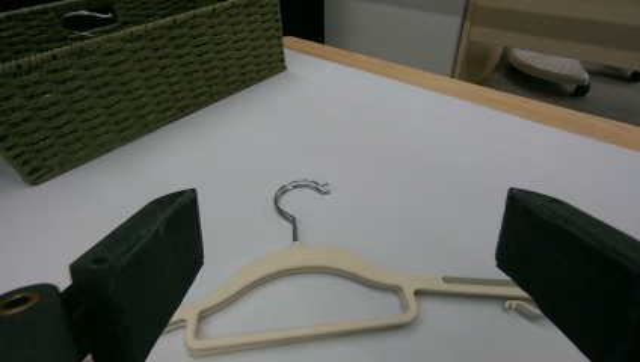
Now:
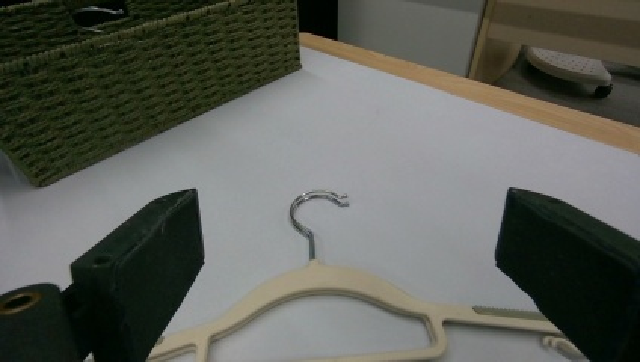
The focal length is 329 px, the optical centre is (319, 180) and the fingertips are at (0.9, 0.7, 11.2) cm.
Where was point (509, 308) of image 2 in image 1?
[476, 277]
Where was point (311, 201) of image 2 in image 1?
[294, 190]
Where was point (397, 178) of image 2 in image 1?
[377, 168]
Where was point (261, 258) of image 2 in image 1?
[247, 242]
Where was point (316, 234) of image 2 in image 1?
[299, 219]
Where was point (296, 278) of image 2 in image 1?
[280, 258]
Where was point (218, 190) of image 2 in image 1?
[205, 182]
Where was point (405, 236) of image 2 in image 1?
[383, 218]
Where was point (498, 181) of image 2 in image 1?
[477, 172]
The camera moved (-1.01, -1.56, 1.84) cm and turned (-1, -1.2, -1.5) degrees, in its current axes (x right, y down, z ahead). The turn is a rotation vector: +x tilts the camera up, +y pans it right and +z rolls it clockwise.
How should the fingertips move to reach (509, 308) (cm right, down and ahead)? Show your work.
In image 1: (476, 277)
Lens distortion: small
Corrected for the turn = (476, 277) rotated by (1, 1.2, 1.5) degrees = (481, 276)
Shift in y = 276 − 308 = -32 px
Pixels from centre = 276 − 180 = 96 px
Depth = (focal length × move down − pixels from centre × move ahead) ÷ shift = (329 × (-1.56) − 96 × 1.84) ÷ (-32) = (-513.24 − 176.64) ÷ (-32) = -689.88 ÷ (-32) = 21.6 cm
Right of the camera ≈ 12.6 cm
Down from the camera ≈ 8.5 cm
From the fingertips = (right, down, depth) − fingertips = (12.6, 8.5, 21.6) − (0.9, 0.7, 11.2) = (11.7, 7.8, 10.4) cm
Between the fingers? no
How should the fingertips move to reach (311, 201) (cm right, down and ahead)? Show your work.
In image 1: (294, 190)
Lens distortion: small
Corrected for the turn = (294, 190) rotated by (1, 1.2, 1.5) degrees = (301, 184)
Shift in y = 184 − 201 = -17 px
Pixels from centre = 184 − 180 = 4 px
Depth = (focal length × move down − pixels from centre × move ahead) ÷ shift = (329 × (-1.56) − 4 × 1.84) ÷ (-17) = (-513.24 − 7.36) ÷ (-17) = -520.6 ÷ (-17) = 30.6 cm
Right of the camera = (x − centre x) × depth ÷ focal length = (311 − 319) × 30.6 ÷ 329 = -0.7 cm
Down from the camera = (y − centre y) × depth ÷ focal length = (201 − 180) × 30.6 ÷ 329 = 2.0 cm
From the fingertips = (right, down, depth) − fingertips = (-0.7, 2.0, 30.6) − (0.9, 0.7, 11.2) = (-1.6, 1.3, 19.4) cm
Between the fingers? no
